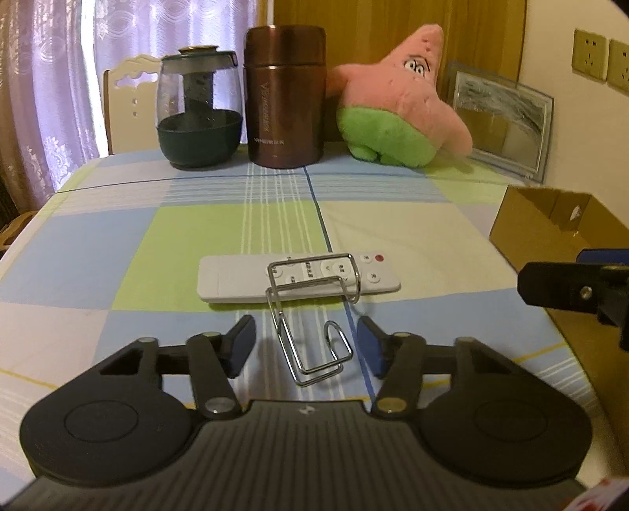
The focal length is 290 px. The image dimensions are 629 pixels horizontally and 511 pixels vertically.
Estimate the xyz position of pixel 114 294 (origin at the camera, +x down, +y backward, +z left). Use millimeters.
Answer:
(35, -192, 149)

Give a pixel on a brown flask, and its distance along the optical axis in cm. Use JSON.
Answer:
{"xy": [285, 98], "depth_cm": 32.9}

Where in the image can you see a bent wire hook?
(282, 324)

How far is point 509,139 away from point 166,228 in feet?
1.778

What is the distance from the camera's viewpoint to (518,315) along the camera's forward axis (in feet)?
0.621

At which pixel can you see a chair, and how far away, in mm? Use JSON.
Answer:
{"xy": [124, 106], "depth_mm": 863}

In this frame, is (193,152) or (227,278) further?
(193,152)

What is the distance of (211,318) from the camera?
18.6 cm

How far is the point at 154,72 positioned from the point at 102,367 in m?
1.070

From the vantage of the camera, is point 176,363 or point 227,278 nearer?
point 176,363

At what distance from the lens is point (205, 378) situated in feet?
0.236

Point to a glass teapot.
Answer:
[199,114]

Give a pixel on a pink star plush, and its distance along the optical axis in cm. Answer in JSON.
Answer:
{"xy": [397, 102], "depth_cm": 32.5}

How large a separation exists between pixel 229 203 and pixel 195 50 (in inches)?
8.46

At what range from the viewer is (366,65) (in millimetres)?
358

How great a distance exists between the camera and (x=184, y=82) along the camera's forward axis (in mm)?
311

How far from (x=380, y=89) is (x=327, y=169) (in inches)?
5.16

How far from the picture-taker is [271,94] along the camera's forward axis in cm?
32.5

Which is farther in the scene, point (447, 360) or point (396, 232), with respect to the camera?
point (396, 232)

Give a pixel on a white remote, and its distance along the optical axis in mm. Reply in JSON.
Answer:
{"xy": [299, 277], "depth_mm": 198}

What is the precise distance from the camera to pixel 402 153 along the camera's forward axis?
0.370 m

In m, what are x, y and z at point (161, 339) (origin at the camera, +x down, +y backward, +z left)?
(0.058, -0.168, 0.095)

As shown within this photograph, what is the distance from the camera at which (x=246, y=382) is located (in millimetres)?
153
